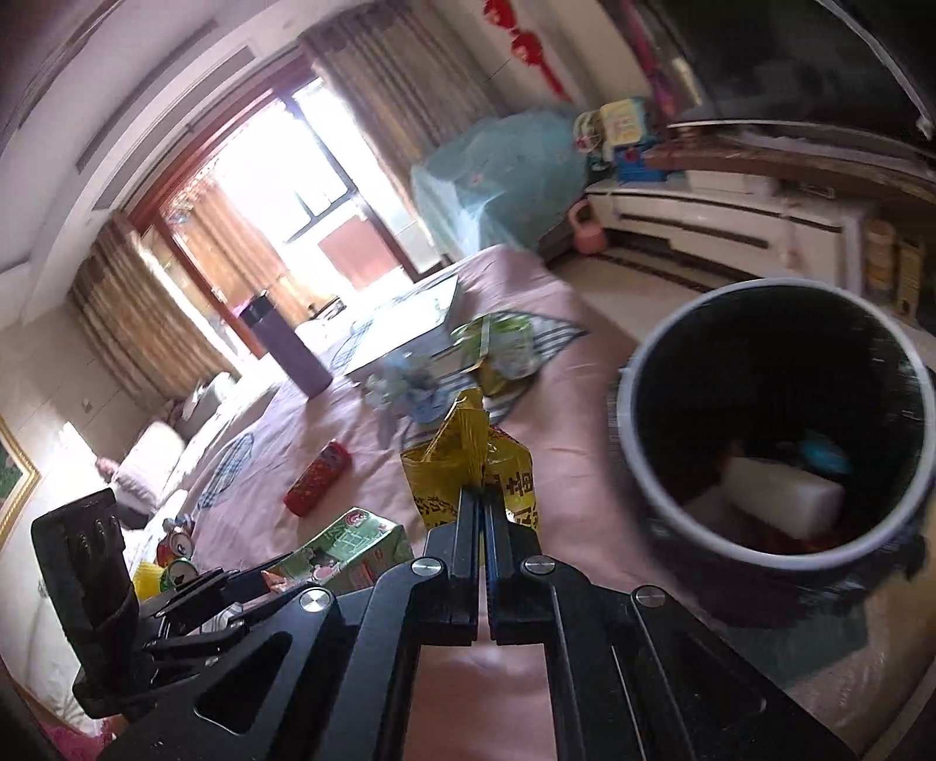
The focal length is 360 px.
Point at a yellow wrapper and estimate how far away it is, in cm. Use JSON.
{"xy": [469, 453], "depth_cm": 12.5}
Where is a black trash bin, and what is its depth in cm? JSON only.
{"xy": [761, 366], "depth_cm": 21.8}
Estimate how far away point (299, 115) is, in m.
1.699
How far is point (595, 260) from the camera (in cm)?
151.0
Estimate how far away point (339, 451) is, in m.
0.354
